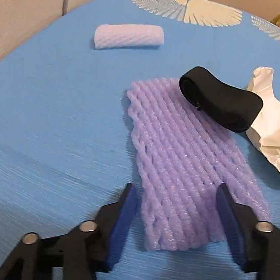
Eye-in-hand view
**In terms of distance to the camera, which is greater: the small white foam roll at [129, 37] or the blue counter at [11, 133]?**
the small white foam roll

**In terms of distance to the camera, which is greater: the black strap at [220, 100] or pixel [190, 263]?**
the black strap at [220, 100]

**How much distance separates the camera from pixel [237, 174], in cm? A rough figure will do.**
13 centimetres

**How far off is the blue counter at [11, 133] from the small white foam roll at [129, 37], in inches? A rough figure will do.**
7 inches

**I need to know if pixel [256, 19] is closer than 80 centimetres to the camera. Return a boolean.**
true

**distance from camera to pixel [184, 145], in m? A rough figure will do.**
0.14 metres

